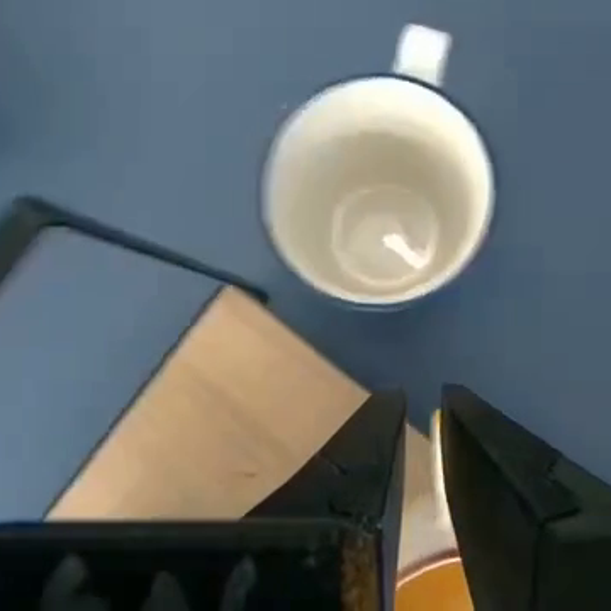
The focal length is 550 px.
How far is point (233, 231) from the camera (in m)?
0.303
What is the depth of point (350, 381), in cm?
25.5
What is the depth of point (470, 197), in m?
0.191
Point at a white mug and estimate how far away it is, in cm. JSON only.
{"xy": [370, 236], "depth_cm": 29.2}
